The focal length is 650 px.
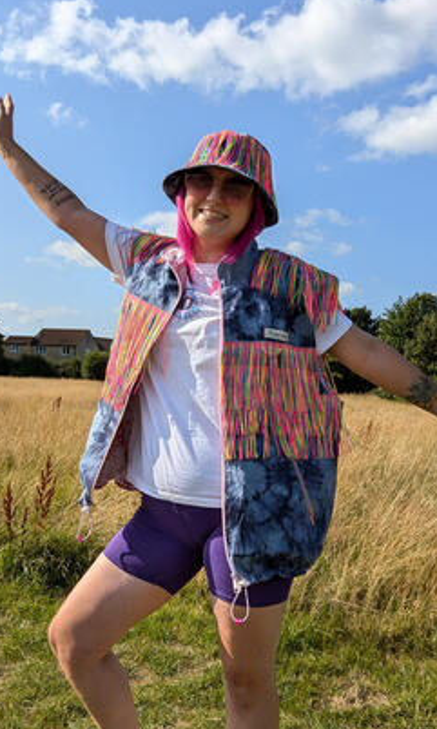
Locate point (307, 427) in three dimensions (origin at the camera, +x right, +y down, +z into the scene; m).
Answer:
(0.25, 0.18, 1.81)

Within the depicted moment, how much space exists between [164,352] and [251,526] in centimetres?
58

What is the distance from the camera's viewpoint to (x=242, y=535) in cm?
168

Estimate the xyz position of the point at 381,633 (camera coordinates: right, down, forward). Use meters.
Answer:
(0.92, 1.52, 3.55)

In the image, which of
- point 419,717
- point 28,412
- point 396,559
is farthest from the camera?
point 28,412

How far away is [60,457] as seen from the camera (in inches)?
284

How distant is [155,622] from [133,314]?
2.51 meters

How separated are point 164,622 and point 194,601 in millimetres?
363

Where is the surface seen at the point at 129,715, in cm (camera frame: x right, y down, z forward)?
(-28, 111, 196)

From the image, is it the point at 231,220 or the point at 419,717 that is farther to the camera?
the point at 419,717

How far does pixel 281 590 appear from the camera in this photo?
1772 mm

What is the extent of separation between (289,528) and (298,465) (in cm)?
18

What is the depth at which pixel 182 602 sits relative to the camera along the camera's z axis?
409 cm

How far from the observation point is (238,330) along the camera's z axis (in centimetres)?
181

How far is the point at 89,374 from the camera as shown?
52.6 m

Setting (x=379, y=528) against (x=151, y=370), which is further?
(x=379, y=528)

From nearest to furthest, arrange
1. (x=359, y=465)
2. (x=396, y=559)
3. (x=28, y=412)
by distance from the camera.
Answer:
(x=396, y=559) < (x=359, y=465) < (x=28, y=412)

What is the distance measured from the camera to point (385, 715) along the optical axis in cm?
290

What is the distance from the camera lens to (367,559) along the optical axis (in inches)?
162

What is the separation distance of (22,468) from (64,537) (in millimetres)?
2098

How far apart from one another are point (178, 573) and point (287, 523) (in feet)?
1.28

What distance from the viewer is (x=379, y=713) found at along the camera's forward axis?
290 cm

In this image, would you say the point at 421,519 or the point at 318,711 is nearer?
the point at 318,711
